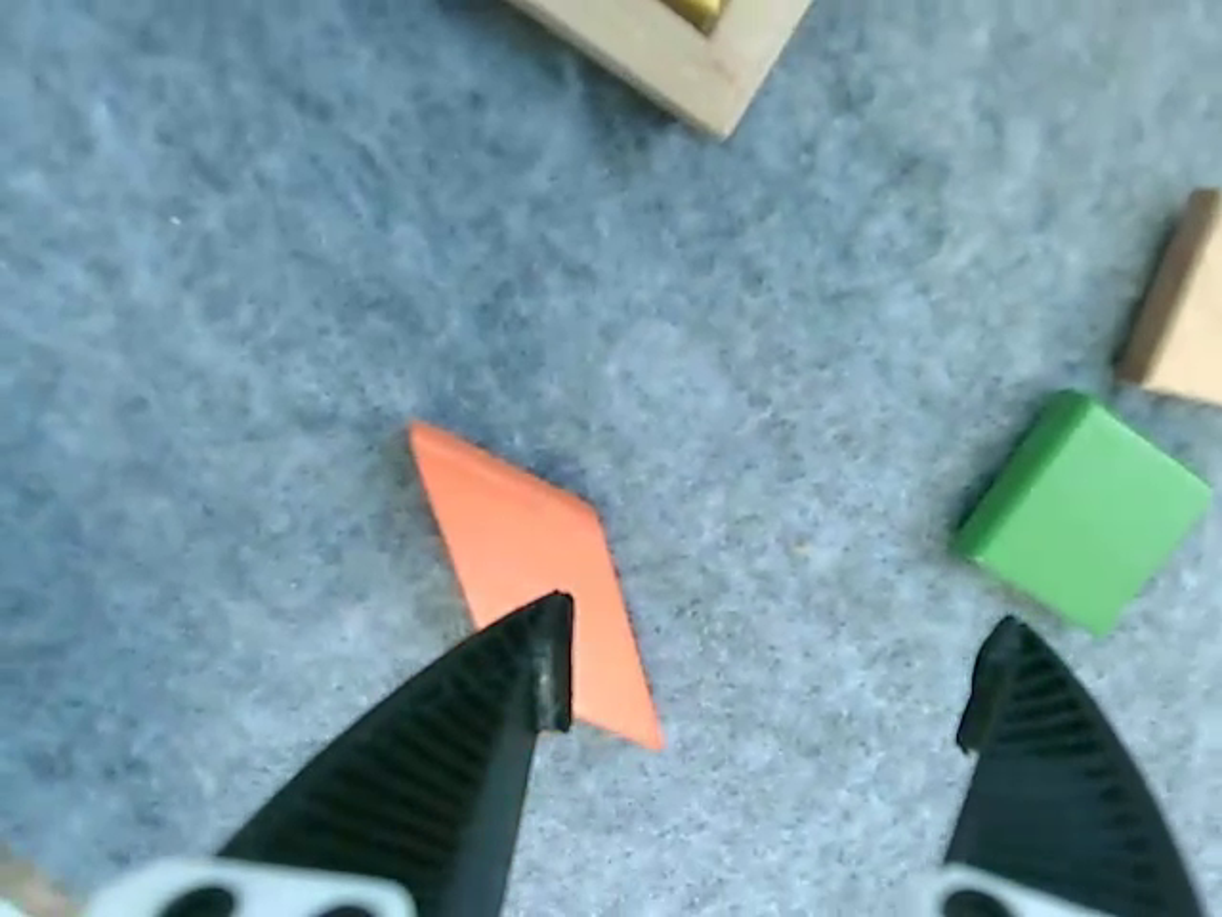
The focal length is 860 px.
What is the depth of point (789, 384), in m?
0.149
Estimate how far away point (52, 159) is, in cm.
12.1
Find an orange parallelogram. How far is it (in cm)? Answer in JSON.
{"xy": [524, 556], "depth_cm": 14.1}
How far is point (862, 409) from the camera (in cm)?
15.3
